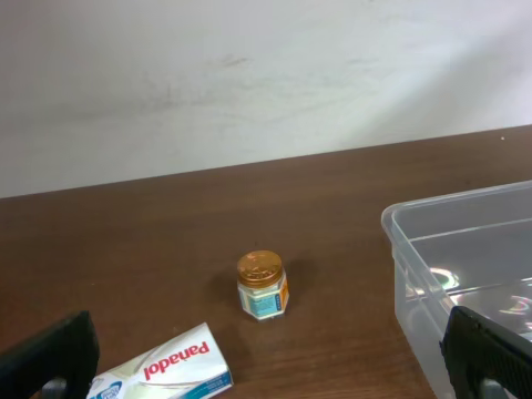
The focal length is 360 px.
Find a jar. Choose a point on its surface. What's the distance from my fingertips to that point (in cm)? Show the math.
Where the fingertips would meet: pixel (269, 328), depth: about 9.5 cm
Jar: pixel (264, 294), depth: about 30.8 cm
Forward = object depth - fingertip depth = 30.8 - 9.5 = 21.3 cm
Right of the fingertips: about -0.6 cm
Down from the fingertips: about 4.6 cm
Straight-line distance = sqrt(forward^2 + right^2 + down^2) = sqrt(21.3^2 + (-0.6)^2 + 4.6^2) = 21.8 cm
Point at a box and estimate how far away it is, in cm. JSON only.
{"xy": [180, 370], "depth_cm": 25.9}
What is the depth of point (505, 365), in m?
0.071
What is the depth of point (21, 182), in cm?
64.9
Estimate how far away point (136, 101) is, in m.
0.590
